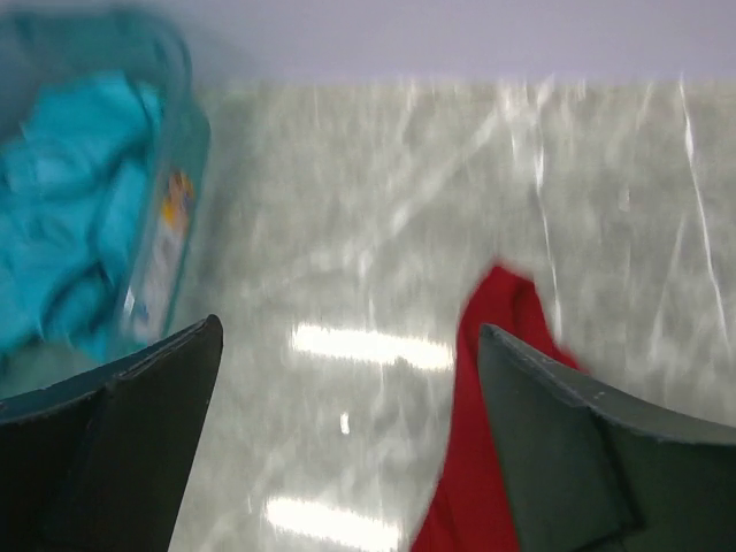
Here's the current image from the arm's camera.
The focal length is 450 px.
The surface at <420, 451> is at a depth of 310 mm.
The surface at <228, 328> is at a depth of 360 mm.
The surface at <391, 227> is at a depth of 344 mm.
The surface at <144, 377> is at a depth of 99 mm.
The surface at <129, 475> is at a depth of 93 mm.
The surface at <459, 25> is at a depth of 305 mm.
